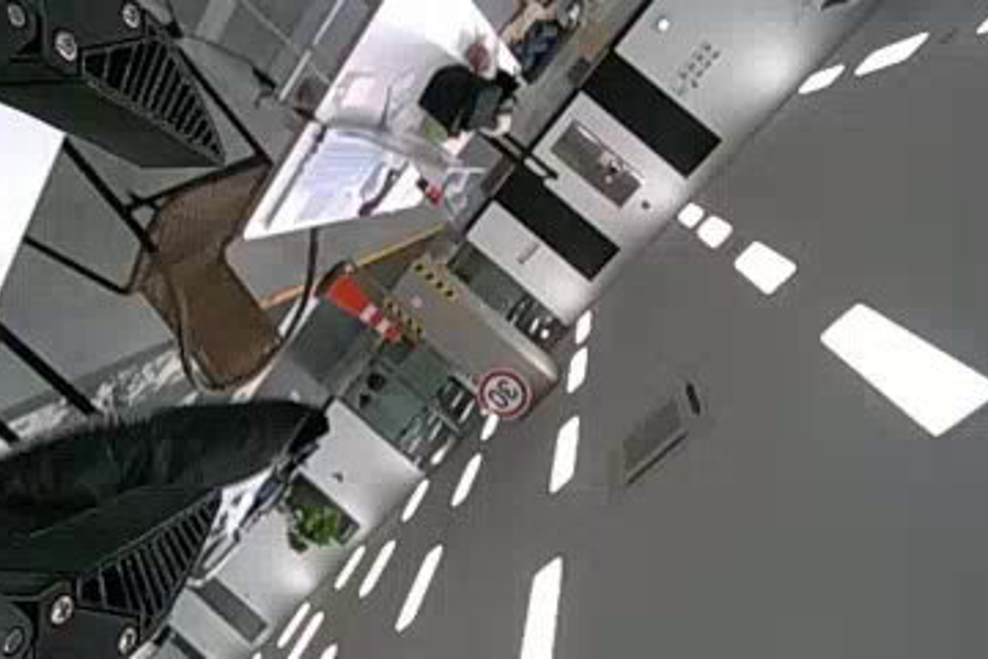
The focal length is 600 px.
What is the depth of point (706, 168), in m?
8.207
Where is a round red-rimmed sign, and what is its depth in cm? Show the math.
Position in the image: (503, 391)
Edge pixels: (481, 381), (527, 404)
Span in the image = sqrt((527 - 481)**2 + (404 - 381)**2) = 51 px
Actual span ~ 46.0 cm
Distance from the camera = focal length * actual span / span in the image = 600 * 46.0 / 51 = 541.2 cm
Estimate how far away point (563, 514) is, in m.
4.546
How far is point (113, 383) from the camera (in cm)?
291.9
